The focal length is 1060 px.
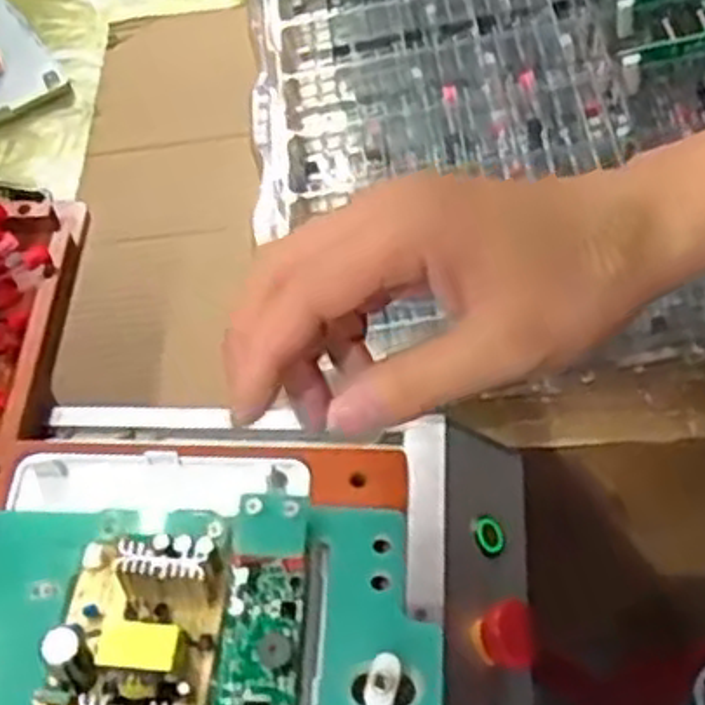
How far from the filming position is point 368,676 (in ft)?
1.27

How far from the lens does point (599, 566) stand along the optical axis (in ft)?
2.98

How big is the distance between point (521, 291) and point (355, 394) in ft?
0.20

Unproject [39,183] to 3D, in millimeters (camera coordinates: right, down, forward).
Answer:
(-251, -135, 834)

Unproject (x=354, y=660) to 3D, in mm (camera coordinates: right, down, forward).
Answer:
(0, 115, 403)

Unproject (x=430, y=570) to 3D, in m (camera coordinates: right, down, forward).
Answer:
(0.035, 0.098, 0.486)

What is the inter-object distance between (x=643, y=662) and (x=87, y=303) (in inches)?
23.08

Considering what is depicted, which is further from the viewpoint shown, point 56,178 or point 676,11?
point 56,178

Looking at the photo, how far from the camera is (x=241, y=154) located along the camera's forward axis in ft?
2.50

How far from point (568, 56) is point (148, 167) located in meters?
0.32

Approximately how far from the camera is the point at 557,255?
13.00 inches

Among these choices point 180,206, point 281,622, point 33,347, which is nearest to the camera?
point 281,622

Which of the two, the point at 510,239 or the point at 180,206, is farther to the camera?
the point at 180,206

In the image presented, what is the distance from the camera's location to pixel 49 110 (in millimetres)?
863

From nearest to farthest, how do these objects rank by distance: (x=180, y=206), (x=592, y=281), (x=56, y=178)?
(x=592, y=281)
(x=180, y=206)
(x=56, y=178)

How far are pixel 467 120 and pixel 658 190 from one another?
25.7 cm

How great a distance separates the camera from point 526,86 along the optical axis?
0.59 metres

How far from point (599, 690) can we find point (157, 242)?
0.56 meters

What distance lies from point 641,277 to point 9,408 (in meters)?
0.33

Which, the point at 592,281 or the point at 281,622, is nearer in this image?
the point at 592,281

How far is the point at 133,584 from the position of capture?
1.350 feet

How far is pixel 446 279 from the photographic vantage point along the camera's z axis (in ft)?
1.08

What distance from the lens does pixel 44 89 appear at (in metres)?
0.86
